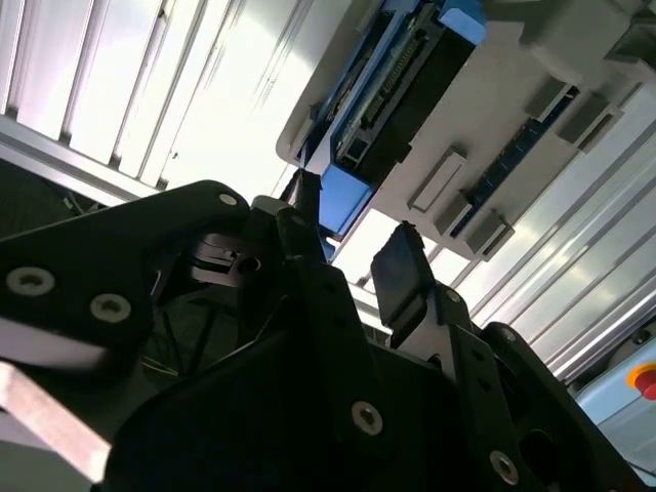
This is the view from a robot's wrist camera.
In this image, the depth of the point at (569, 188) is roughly 0.35 meters.
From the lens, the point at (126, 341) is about 0.06 meters away.
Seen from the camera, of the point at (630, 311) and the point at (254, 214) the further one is the point at (630, 311).
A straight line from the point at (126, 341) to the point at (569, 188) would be 0.38 meters long.
